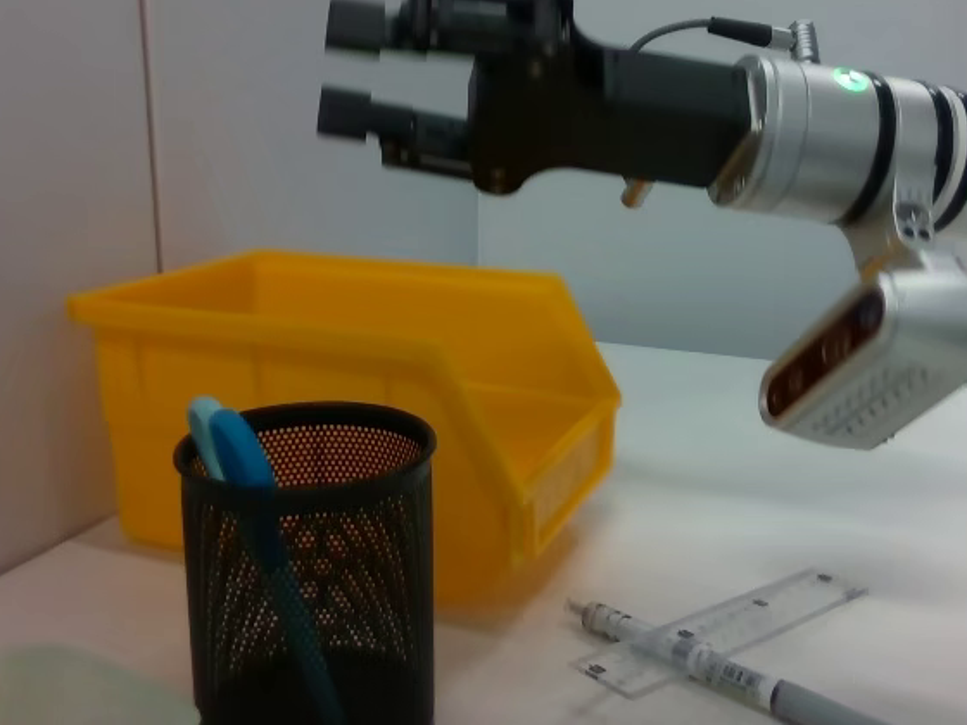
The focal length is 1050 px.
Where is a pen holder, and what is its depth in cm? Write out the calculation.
Location: (306, 586)
Endpoints: (186, 560), (432, 563)
Span in the image = sqrt((432 - 186)^2 + (563 - 560)^2) = 246 px
Real span ≈ 7.6 cm
Distance = focal length * real span / span in the image = 1050 * 7.6 / 246 = 32.4 cm
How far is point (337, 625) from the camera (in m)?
0.316
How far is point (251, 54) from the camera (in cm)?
60.6
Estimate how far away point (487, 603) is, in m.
0.448
